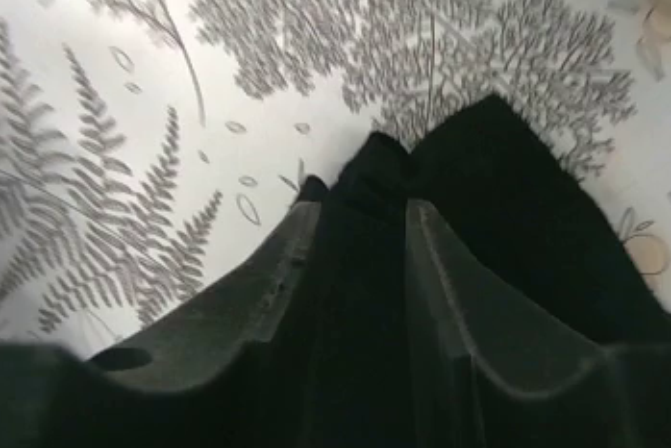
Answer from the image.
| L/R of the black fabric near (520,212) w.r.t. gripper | Right |
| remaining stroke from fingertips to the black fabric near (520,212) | 1.4cm |
